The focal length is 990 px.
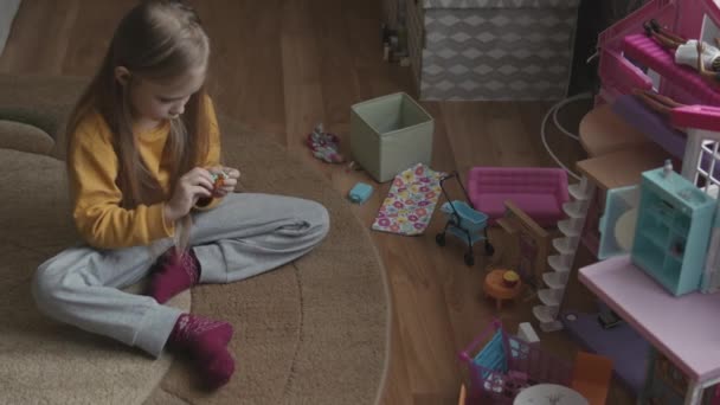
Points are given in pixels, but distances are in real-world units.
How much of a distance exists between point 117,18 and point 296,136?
0.83 m

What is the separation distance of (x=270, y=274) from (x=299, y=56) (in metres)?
0.98

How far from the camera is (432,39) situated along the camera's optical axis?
2.31 m

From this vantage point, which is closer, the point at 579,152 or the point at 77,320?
the point at 77,320

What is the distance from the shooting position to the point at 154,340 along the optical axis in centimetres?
157

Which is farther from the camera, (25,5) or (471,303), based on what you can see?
(25,5)

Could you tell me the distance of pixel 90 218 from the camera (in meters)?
1.57

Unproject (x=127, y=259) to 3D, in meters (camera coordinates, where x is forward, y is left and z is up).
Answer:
(1.67, 0.39, -0.10)

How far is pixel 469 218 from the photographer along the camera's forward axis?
1.92m

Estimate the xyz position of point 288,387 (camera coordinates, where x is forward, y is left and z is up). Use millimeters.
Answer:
(1577, 114, -295)

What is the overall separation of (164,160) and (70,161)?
0.17 metres

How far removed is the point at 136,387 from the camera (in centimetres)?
153

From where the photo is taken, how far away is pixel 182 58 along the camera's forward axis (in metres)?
1.47

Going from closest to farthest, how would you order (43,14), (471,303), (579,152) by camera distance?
1. (471,303)
2. (579,152)
3. (43,14)

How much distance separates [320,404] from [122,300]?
1.18ft

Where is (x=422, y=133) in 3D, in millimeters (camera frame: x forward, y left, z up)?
(2121, -133, 148)

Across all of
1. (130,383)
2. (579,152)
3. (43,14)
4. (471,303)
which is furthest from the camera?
(43,14)

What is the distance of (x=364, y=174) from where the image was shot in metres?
2.17

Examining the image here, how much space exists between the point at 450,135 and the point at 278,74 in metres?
0.52

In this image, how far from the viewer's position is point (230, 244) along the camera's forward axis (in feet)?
5.84

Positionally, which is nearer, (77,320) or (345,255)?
(77,320)

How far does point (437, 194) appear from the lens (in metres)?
2.09

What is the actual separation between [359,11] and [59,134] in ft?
3.42
